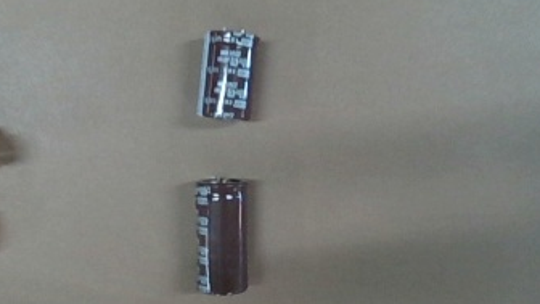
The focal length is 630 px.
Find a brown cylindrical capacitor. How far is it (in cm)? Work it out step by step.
Pixel: (220, 198)
Edges: (220, 179), (220, 293)
Span in the image = 293 - 179 = 114 px
Real span ≈ 6.2 cm
Depth = focal length * real span / span in the image = 630 * 6.2 / 114 = 34.3 cm
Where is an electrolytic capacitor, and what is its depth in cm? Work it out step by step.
Pixel: (227, 61)
Edges: (223, 117), (231, 31)
Span in the image = sqrt((231 - 223)^2 + (117 - 31)^2) = 86 px
Real span ≈ 4.5 cm
Depth = focal length * real span / span in the image = 630 * 4.5 / 86 = 33.0 cm
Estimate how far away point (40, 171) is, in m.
0.361
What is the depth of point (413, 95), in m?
0.357
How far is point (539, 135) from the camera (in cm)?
35.9
